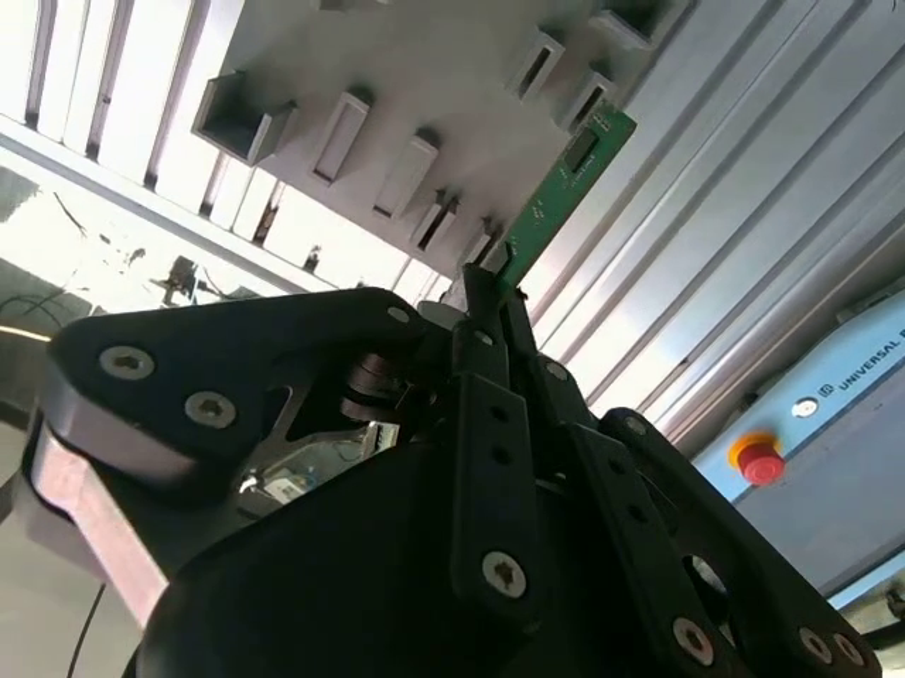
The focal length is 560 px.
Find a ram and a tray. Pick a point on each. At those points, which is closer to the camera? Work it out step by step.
Ram: pixel (560, 192), depth ≈ 15.9 cm
Tray: pixel (423, 71), depth ≈ 32.4 cm
Comparison: 15.9 < 32.4
Answer: ram
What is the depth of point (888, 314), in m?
0.353
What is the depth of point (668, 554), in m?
0.081
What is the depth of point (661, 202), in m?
0.362
